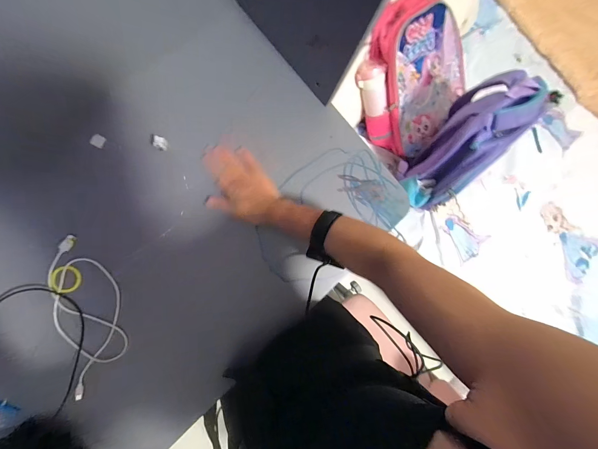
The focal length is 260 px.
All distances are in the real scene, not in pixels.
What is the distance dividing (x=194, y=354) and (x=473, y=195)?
903mm

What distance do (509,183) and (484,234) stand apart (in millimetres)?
182

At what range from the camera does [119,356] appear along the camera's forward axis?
0.441 m

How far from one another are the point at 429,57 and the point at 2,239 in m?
0.966

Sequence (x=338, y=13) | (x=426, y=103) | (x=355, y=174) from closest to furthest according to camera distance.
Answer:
1. (x=338, y=13)
2. (x=355, y=174)
3. (x=426, y=103)

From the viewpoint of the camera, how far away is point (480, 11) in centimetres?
85.4

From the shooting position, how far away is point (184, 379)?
0.462 meters

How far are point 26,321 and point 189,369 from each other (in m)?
0.263

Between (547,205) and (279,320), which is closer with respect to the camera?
(279,320)

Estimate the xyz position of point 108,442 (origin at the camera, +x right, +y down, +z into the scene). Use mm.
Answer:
(-314, 359, 436)

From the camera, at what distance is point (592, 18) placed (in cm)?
84.7

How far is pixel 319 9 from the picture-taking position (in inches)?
16.85

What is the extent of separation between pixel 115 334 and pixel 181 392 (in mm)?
151

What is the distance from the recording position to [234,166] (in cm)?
46.9

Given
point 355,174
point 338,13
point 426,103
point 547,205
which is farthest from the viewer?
point 547,205

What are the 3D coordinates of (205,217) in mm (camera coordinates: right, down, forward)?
(-169, -13, 479)

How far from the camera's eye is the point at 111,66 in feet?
1.339

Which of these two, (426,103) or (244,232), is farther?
(426,103)

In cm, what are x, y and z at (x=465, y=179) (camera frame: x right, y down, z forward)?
(37.7, -10.2, 60.0)

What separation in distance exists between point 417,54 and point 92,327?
35.54 inches

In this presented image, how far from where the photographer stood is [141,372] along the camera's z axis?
0.450m

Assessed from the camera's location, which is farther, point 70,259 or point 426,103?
point 426,103

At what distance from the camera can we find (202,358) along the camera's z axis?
465 millimetres
